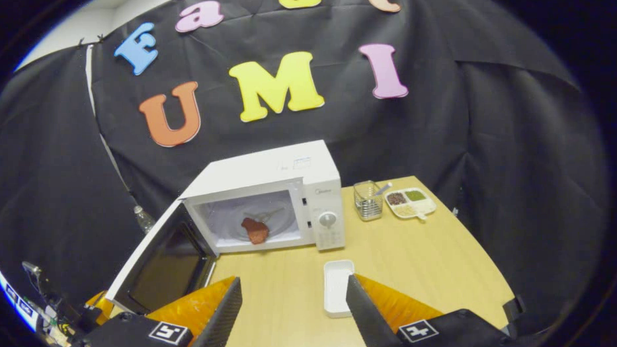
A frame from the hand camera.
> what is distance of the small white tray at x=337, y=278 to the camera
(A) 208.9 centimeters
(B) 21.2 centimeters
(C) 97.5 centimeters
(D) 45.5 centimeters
(D)
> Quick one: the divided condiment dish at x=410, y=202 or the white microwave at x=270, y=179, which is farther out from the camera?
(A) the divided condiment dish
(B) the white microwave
(A)
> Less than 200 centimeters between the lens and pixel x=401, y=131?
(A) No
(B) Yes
(B)
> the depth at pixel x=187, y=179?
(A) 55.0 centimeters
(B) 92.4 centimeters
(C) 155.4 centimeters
(B)
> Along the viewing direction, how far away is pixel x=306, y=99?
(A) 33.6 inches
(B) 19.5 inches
(A)
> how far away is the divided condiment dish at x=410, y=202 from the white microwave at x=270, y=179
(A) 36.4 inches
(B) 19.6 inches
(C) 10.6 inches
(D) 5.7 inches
(B)
